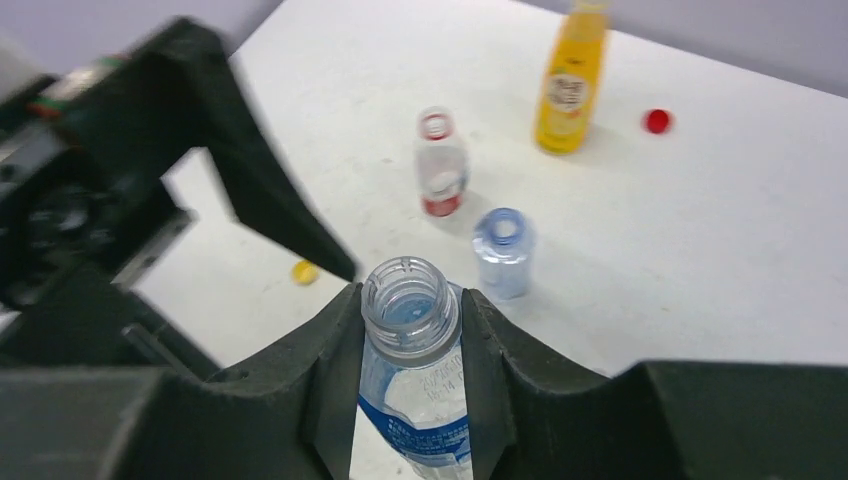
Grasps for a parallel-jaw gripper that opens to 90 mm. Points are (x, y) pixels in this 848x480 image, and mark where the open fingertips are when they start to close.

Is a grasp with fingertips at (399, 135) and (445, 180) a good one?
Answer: No

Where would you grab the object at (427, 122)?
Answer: [[407, 147], [457, 121]]

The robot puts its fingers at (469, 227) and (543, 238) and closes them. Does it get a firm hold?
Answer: Yes

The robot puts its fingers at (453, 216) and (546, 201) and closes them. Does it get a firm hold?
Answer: No

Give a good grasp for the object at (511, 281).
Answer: [[457, 247], [551, 240]]

